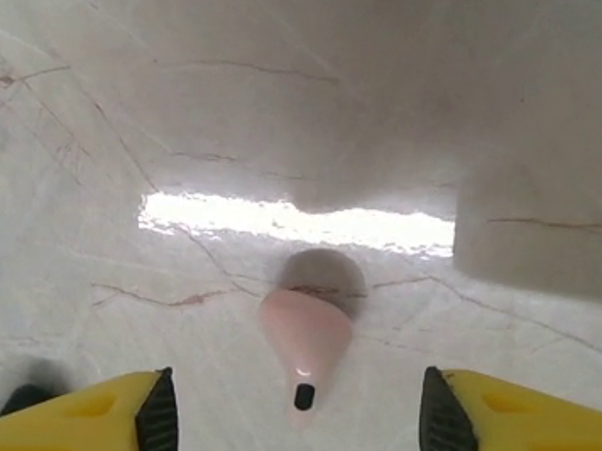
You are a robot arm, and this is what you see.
Give me the side offset to the pale pink earbud seen at (306, 330), measured from the fingertips. Measure in cm. Answer in JSON. Positive means right. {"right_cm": 0.2}
Along the approach direction, how far must the gripper still advance to reach the pale pink earbud seen at (306, 330) (cm)? Answer in JSON. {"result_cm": 2.3}
